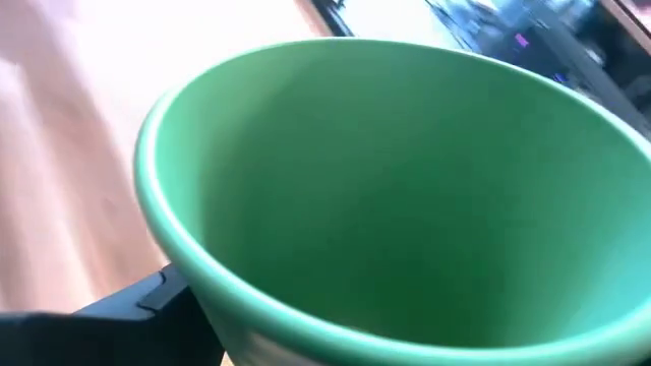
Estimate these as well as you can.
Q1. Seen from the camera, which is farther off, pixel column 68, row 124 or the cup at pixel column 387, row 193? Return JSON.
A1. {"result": "pixel column 68, row 124"}

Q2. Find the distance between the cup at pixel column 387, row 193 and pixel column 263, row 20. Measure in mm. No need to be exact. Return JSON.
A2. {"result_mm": 403}

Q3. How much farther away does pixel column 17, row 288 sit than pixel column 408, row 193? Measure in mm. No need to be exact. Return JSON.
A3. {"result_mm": 92}

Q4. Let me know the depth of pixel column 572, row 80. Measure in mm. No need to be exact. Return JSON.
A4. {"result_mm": 2450}

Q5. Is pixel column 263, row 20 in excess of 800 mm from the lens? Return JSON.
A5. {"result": false}

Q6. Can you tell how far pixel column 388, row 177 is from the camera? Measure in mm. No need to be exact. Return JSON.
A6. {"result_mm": 113}

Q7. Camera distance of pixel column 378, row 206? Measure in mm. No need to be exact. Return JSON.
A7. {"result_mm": 117}

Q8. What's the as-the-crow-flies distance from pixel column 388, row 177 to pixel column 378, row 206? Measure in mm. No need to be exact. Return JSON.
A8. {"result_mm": 11}

